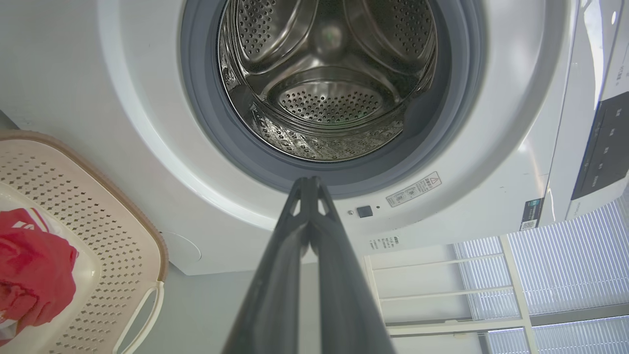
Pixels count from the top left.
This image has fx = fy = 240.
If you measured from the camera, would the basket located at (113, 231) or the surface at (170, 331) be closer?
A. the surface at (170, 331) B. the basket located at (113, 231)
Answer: B
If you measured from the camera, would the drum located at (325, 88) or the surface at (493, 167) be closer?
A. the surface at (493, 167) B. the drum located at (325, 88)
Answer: A
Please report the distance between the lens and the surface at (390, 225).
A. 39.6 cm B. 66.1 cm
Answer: A
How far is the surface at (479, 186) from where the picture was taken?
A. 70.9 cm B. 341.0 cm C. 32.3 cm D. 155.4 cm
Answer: C
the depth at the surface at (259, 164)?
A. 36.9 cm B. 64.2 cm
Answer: A
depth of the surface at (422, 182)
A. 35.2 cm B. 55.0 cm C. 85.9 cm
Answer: A
